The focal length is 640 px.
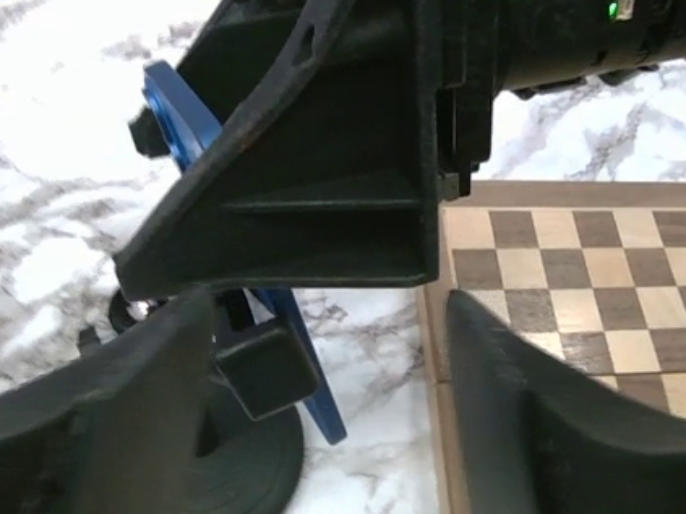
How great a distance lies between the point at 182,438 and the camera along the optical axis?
12.0cm

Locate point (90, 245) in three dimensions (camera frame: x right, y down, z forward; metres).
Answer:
(-0.169, -0.008, 0.428)

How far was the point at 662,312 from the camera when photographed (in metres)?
0.416

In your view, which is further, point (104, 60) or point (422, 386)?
point (104, 60)

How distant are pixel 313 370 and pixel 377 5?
0.117m

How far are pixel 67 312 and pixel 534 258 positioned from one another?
30.6cm

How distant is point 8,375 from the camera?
0.386 m

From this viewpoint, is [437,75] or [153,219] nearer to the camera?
[437,75]

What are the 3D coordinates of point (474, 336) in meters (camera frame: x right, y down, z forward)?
(0.023, 0.014, 0.112)

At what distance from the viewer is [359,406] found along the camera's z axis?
0.397 m

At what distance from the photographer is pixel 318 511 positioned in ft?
1.209

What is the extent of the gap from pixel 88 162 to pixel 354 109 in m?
0.366

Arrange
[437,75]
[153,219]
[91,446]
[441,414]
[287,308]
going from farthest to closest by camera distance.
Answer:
[441,414] → [287,308] → [153,219] → [437,75] → [91,446]

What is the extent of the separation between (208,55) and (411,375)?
10.29 inches

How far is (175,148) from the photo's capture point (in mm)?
198

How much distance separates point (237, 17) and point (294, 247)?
8.7 centimetres

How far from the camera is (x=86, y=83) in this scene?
0.488 m

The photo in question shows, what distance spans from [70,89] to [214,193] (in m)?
0.395

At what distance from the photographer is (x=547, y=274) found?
16.58 inches

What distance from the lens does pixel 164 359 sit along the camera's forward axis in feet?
0.359

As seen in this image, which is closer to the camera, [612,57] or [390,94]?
[390,94]

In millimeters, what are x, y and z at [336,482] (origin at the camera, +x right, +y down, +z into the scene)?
(-4, 131, 376)

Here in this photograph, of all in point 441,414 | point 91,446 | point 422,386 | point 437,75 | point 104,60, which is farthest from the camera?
point 104,60
